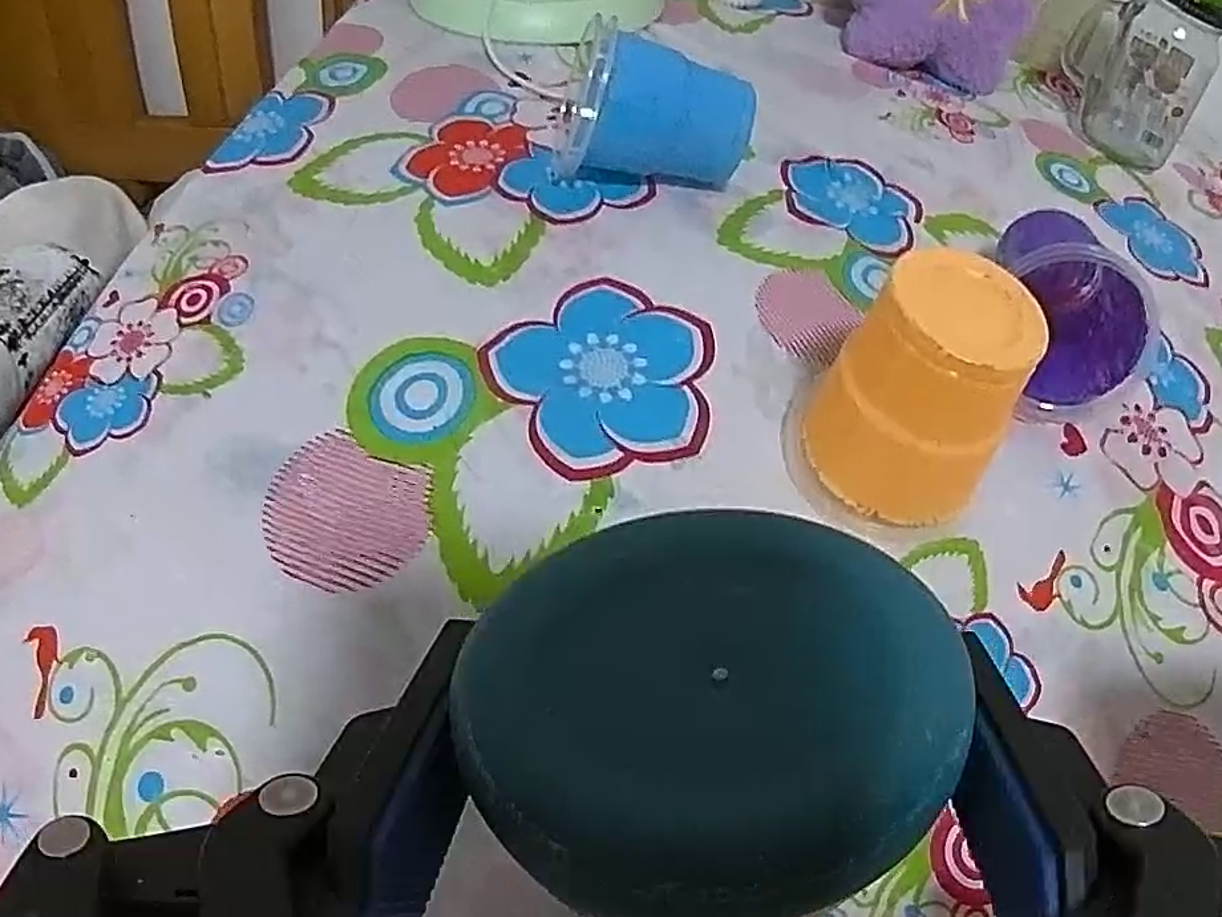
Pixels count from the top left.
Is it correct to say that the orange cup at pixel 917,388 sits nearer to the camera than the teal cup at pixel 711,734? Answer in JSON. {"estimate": "no"}
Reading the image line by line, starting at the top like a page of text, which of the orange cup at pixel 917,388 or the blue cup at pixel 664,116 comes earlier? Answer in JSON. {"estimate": "the blue cup"}
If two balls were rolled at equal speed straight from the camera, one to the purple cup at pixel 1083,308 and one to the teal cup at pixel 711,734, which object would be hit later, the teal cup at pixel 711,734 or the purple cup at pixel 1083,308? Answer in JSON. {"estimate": "the purple cup"}
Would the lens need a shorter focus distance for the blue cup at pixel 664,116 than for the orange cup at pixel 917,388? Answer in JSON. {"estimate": "no"}
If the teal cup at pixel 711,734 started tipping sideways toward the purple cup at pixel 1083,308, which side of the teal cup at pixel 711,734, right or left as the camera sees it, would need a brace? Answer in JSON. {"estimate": "right"}
